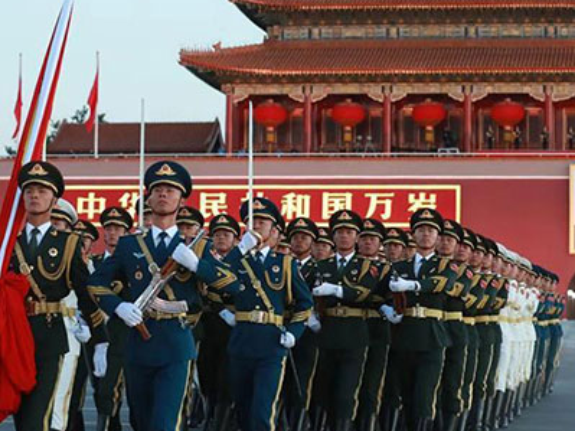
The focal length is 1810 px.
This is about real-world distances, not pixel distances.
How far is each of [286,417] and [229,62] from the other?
3007cm

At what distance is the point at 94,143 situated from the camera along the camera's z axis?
150 feet

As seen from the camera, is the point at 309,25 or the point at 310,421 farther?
the point at 309,25

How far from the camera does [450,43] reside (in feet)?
146

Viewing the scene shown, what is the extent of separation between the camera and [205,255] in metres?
8.73

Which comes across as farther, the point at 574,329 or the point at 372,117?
the point at 372,117

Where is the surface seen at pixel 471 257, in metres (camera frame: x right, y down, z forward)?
(1.32, 0.30, 13.00)

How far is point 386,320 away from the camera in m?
11.8

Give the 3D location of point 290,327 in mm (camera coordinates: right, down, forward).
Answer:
(16, 625, 10090)

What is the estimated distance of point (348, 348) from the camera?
11441mm

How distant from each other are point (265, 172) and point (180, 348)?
32.9m

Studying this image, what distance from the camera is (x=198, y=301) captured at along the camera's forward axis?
9.22 meters

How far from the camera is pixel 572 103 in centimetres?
4477

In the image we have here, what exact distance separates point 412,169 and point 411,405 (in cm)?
3006

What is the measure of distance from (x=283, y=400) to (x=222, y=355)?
0.70 m

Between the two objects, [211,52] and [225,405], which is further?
[211,52]

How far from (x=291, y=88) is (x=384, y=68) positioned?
95.7 inches

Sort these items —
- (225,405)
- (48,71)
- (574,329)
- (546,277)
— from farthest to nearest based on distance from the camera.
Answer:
(574,329) → (546,277) → (225,405) → (48,71)

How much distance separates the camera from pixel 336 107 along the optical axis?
146 feet

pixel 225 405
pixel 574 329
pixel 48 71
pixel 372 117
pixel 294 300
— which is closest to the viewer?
pixel 48 71

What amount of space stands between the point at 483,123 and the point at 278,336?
117 feet

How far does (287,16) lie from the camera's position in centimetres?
4553

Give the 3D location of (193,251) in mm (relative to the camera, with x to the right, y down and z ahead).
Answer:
(-450, 173, 8726)
